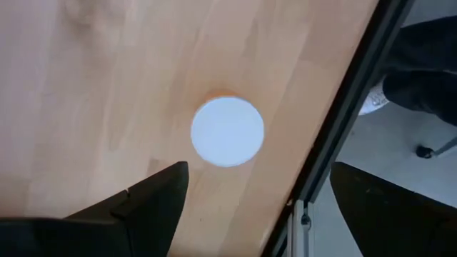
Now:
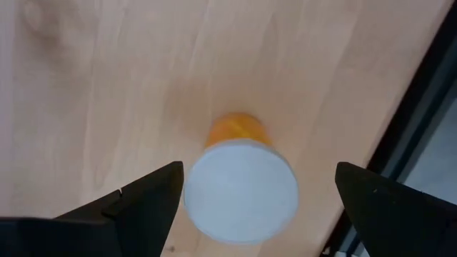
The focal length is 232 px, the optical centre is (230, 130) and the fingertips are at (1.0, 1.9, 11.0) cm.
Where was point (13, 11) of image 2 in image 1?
[56, 5]
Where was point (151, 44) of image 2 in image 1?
[164, 36]
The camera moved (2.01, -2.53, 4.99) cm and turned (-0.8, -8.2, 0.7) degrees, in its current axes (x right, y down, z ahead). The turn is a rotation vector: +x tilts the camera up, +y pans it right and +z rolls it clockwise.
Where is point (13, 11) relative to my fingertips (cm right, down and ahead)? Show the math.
In image 1: (56, 5)
Lens distortion: small
Without the rotation = (56, 5) rotated by (0.8, 8.2, -0.7) degrees = (101, 14)
Parallax in x = 101 - 13 = 88 px
Pixels from centre = 101 - 230 = -129 px
Depth = (focal length · move right - pixels from centre · move ahead) / parallax = (232 · 2.01 - (-129) · 4.99) / 88 = (466.32 - (-643.71)) / 88 = 1110.03 / 88 = 12.6 cm
Right of the camera = (x - centre x) · depth / focal length = (13 - 230) · 12.6 / 232 = -11.8 cm
Down from the camera = (y - centre y) · depth / focal length = (11 - 130) · 12.6 / 232 = -6.5 cm
Offset = (right, down, depth) - fingertips = (-11.8, -6.5, 12.6) - (1.0, 1.9, 11.0) = (-12.8, -8.4, 1.6) cm
If I closed now, would that point be between the fingertips? no
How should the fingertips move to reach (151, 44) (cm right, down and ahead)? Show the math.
In image 1: (164, 36)
Lens distortion: small
Without the rotation = (164, 36) rotated by (0.8, 8.2, -0.7) degrees = (197, 36)
Parallax in x = 197 - 151 = 46 px
Pixels from centre = 197 - 230 = -33 px
Depth = (focal length · move right - pixels from centre · move ahead) / parallax = (232 · 2.01 - (-33) · 4.99) / 46 = (466.32 - (-164.67)) / 46 = 630.99 / 46 = 13.7 cm
Right of the camera = (x - centre x) · depth / focal length = (151 - 230) · 13.7 / 232 = -4.7 cm
Down from the camera = (y - centre y) · depth / focal length = (44 - 130) · 13.7 / 232 = -5.1 cm
Offset = (right, down, depth) - fingertips = (-4.7, -5.1, 13.7) - (1.0, 1.9, 11.0) = (-5.7, -7.0, 2.7) cm
If I closed now, would that point be between the fingertips? no
